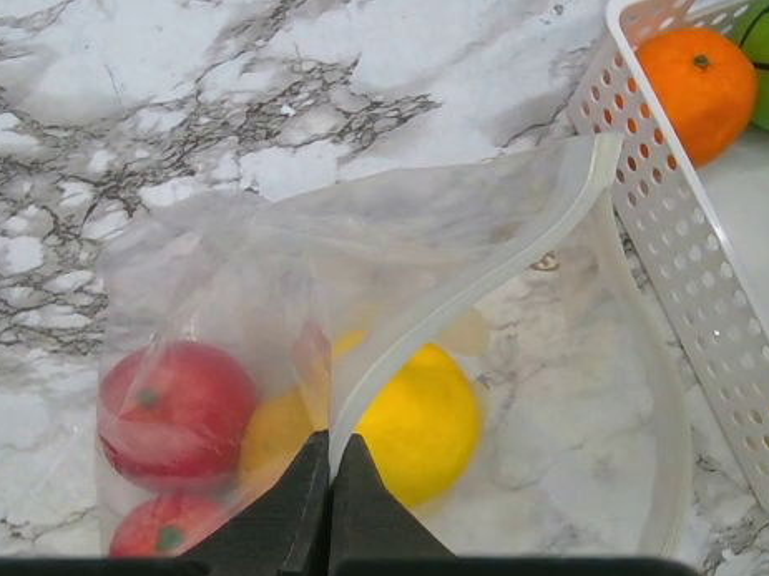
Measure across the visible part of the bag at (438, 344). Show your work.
Real size ≈ 31.6 cm
Endpoints: (104, 346), (663, 344)
Size in the image = √((663 - 104)² + (346 - 344)²) = 559 px
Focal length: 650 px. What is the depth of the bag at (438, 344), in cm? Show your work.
Depth = focal length × real size / size in the image = 650 × 31.6 / 559 = 36.7 cm
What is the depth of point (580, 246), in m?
0.384
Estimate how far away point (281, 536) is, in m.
0.086
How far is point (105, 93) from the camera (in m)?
0.380
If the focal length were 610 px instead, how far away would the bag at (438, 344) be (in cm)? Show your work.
Depth = focal length × real size / size in the image = 610 × 31.6 / 559 = 34.5 cm
